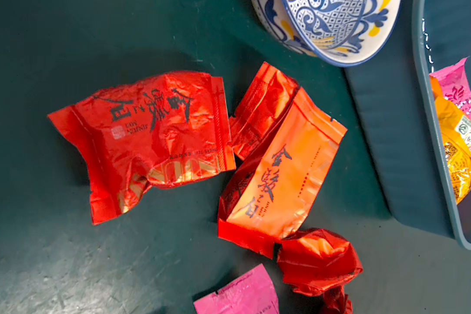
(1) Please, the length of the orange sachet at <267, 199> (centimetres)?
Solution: 9.9 cm
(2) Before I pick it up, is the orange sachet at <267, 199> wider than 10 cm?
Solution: no
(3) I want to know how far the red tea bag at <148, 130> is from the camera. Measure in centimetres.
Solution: 14.1 cm
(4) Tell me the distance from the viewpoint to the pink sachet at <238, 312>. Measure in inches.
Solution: 7.6 in
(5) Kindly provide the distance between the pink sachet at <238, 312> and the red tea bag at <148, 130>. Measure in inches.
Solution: 5.0 in
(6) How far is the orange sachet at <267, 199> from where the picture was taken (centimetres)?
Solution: 18.4 cm
